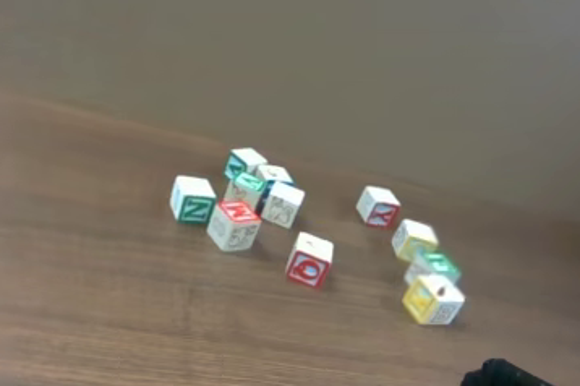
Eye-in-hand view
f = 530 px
the red-faced cube at (310, 260) width, estimated (inches): 1.2
